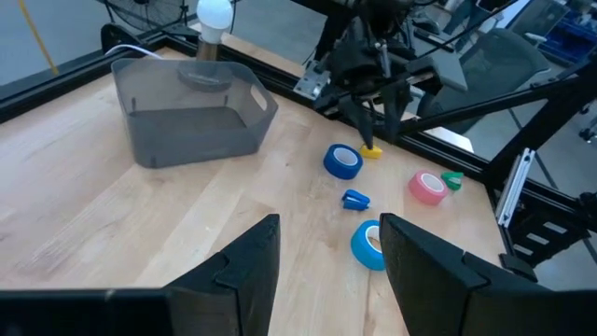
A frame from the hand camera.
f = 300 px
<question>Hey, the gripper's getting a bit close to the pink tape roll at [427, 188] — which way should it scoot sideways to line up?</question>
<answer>right</answer>
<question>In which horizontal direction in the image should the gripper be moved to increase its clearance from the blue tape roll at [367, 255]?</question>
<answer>left</answer>
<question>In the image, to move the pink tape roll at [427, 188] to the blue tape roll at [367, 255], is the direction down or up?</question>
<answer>down</answer>
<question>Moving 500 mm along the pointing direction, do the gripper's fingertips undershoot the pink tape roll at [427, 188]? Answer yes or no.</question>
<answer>no</answer>
